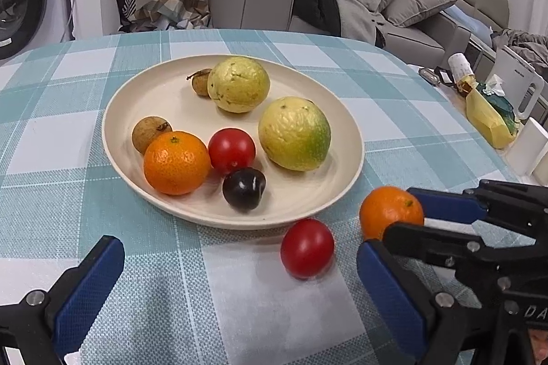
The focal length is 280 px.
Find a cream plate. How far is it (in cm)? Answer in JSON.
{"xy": [139, 91], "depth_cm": 22.5}
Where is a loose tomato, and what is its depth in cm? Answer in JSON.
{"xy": [307, 247], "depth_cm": 13.2}
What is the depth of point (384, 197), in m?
0.14
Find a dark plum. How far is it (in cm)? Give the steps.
Location: (243, 188)
Edge pixels: (234, 209), (250, 167)
Span in pixels = √((250 − 234)² + (209 − 167)²) = 45 px
Physical span ≈ 2.6 cm
Depth = focal length × physical span / span in pixels = 280 × 2.6 / 45 = 16.2 cm
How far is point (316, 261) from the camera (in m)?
0.13
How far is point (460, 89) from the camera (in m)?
0.61
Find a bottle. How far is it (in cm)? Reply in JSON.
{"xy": [461, 68], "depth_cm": 56.3}
